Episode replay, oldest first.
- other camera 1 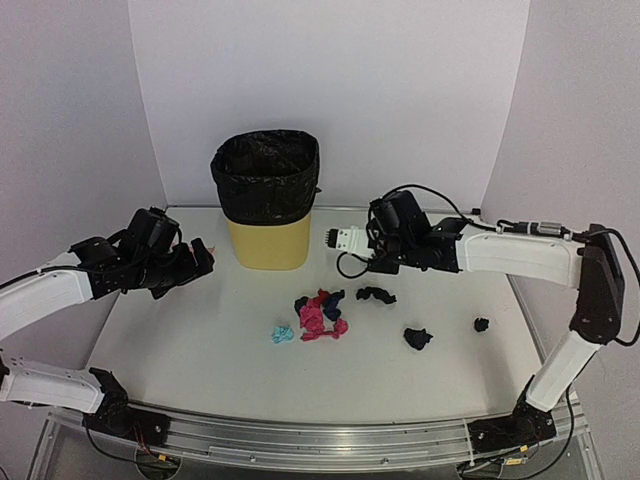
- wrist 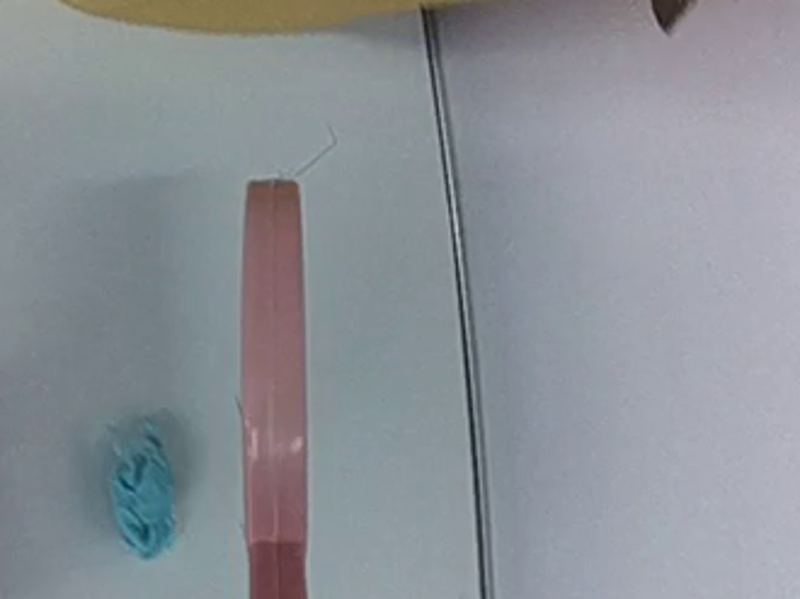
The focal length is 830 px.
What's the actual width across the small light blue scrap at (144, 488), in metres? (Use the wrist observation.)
~0.025 meters
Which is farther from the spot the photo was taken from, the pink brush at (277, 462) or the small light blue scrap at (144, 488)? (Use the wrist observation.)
the small light blue scrap
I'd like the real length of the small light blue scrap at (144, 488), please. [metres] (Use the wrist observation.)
~0.052 meters
